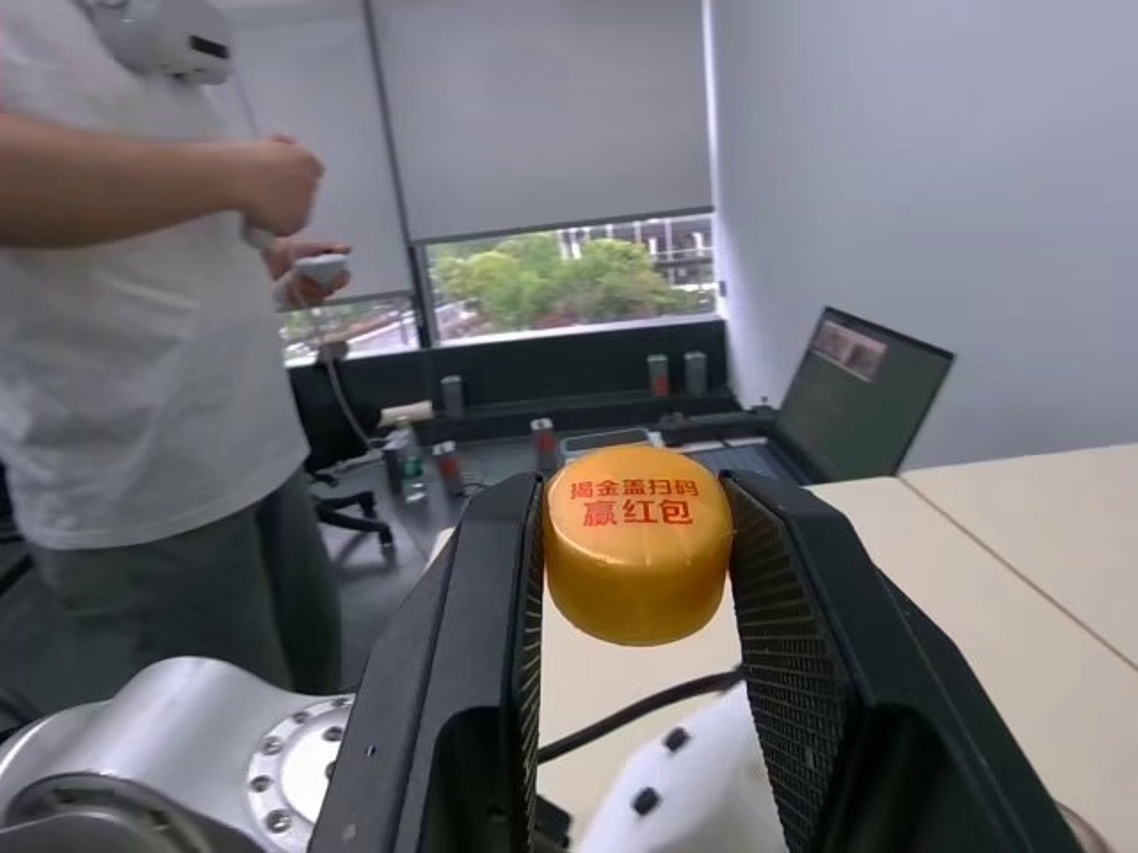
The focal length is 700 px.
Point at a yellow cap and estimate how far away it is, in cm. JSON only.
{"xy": [637, 516], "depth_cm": 9.2}
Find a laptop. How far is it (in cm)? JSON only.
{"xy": [866, 382], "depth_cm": 98.9}
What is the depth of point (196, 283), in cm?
65.5
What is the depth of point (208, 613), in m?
0.73
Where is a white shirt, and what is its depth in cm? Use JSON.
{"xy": [152, 425], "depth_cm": 64.0}
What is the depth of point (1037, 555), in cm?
47.3
